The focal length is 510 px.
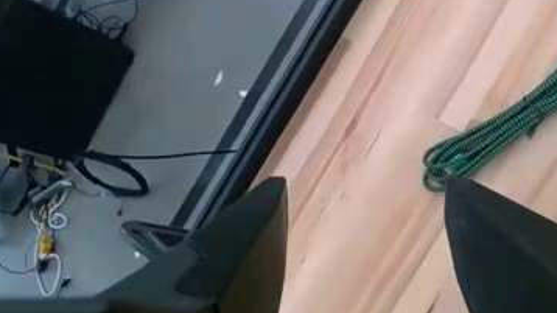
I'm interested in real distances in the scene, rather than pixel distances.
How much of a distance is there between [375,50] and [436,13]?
0.06 metres

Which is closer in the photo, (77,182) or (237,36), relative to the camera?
(237,36)

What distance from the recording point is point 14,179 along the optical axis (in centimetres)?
268.8

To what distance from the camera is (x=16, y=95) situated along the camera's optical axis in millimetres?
2197

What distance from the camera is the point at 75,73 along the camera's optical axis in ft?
7.61

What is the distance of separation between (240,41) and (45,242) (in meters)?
1.35

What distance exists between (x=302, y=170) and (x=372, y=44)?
125 mm

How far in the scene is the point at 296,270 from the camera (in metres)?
0.41

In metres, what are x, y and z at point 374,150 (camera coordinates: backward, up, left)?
(-0.396, 0.005, -0.077)

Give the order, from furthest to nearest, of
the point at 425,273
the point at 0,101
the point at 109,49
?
the point at 109,49
the point at 0,101
the point at 425,273

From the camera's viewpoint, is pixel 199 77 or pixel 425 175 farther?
pixel 199 77

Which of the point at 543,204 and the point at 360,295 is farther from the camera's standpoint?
the point at 360,295

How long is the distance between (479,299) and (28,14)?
7.793ft

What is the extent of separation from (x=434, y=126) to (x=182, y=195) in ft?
5.35

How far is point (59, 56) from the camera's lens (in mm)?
2252

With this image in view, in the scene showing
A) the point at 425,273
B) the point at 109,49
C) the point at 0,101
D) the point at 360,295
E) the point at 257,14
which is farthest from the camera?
the point at 109,49

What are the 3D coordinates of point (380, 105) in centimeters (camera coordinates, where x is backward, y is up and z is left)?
(-40.4, 4.2, -8.4)

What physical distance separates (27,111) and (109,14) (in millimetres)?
775

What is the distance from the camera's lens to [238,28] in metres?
1.99

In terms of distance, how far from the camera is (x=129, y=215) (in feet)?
6.91

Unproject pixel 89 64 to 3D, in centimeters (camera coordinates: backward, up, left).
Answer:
(-234.5, 42.3, 85.3)

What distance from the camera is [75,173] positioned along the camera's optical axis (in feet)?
7.98

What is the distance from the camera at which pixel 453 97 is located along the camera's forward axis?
361 mm
